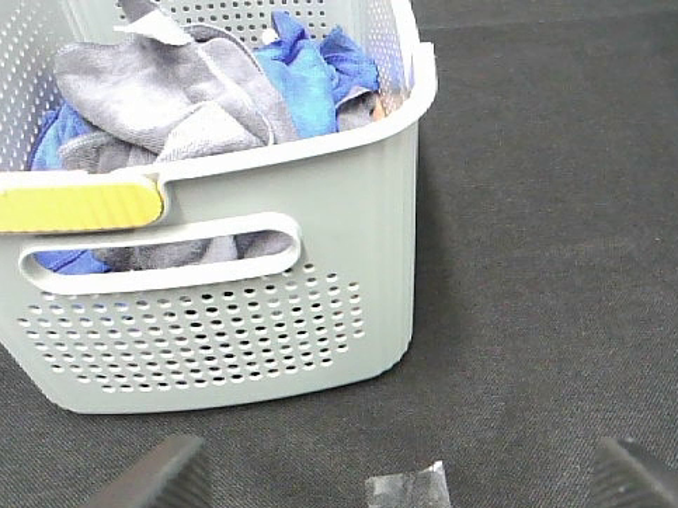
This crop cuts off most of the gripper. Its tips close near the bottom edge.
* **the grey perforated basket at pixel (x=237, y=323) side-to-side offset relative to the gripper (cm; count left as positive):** 8
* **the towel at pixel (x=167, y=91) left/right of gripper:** left
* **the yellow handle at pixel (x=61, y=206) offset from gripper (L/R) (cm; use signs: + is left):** 13
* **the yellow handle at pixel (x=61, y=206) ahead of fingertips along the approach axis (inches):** 7
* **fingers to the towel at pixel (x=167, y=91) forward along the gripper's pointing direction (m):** 0.37
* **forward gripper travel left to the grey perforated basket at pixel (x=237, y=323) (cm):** 23
